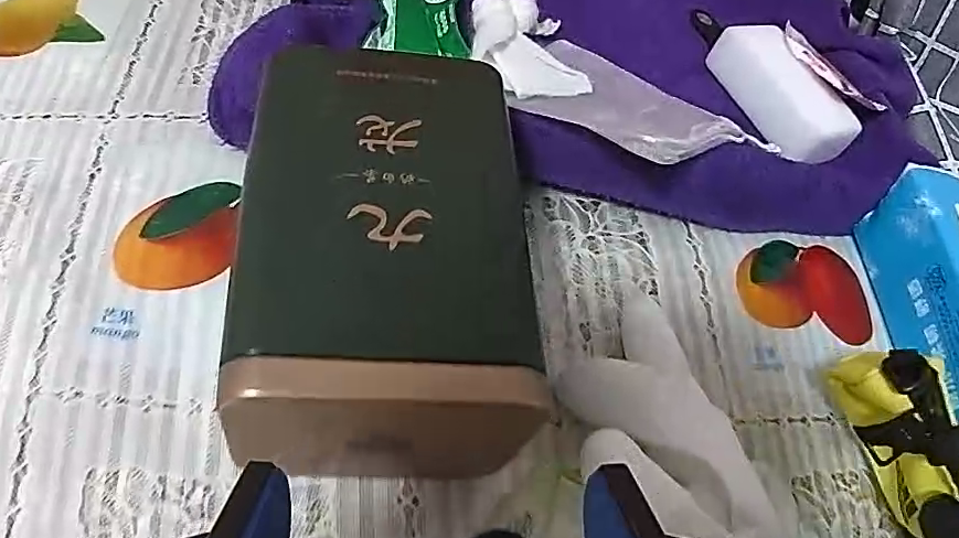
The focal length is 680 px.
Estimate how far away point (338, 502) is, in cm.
19.7
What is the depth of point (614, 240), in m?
0.265
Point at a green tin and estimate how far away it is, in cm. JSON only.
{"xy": [377, 247], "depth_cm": 16.8}
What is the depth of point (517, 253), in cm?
17.6
